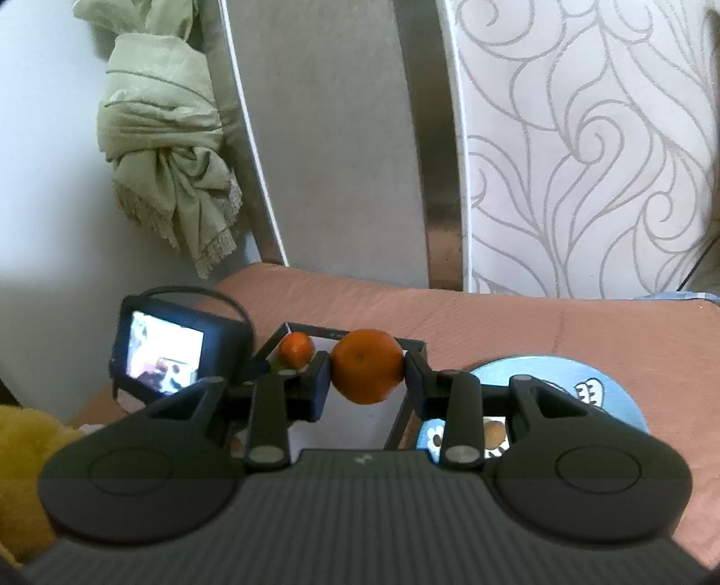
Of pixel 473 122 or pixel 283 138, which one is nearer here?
pixel 473 122

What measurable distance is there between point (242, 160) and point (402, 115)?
299mm

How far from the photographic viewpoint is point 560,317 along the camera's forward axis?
36.9 centimetres

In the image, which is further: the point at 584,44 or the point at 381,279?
the point at 381,279

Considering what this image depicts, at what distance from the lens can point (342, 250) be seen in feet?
1.87

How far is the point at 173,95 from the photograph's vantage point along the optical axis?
0.41 m

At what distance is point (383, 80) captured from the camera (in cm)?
38.5

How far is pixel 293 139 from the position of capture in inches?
19.24

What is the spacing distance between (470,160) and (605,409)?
37.3cm

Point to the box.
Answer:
[407, 344]

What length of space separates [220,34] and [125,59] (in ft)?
0.55

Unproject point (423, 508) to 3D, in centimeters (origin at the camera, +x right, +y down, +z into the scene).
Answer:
(0.9, 3.6, 4.2)

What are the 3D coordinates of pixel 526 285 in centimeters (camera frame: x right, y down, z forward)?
(27.4, 1.5, 52.2)

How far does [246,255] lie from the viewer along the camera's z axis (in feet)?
2.44

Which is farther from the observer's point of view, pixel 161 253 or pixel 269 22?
pixel 161 253

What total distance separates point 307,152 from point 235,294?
26.9cm

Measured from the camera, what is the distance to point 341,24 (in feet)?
1.17

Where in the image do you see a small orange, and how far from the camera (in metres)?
[296, 349], 0.354 metres

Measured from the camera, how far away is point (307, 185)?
52.6 centimetres
